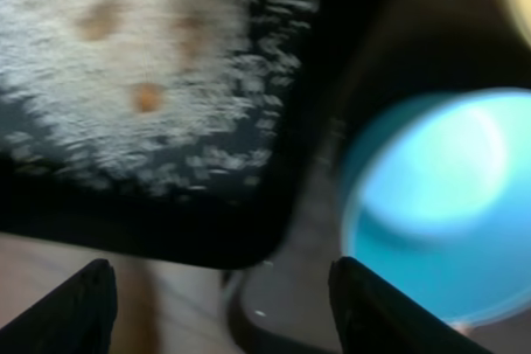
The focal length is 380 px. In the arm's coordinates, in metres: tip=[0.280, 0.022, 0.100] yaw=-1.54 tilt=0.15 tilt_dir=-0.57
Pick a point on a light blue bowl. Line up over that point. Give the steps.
Light blue bowl: pixel (467, 171)
Going straight down, the gripper lands at: (201, 141)
Offset right in the image ≈ 0.149 m
Offset up in the image ≈ -0.019 m
Image right, in the arm's axes = (cos(yaw), sin(yaw)) = (cos(-1.54), sin(-1.54)) = (0.031, -1.000)
Image up, in the arm's axes = (-sin(yaw), cos(yaw)) = (1.000, 0.031)
Move = offset right × image right + offset up × image up = 0.149 × (0.031, -1.000) + (-0.019) × (1.000, 0.031) = (-0.014, -0.150) m
Target = tip + move = (0.280, 0.022) + (-0.014, -0.150) = (0.266, -0.128) m
Distance to move = √((-0.014)² + (-0.150)²) = 0.151 m
Lined up already (within 0.02 m)? 0.151 ≥ 0.02, so no
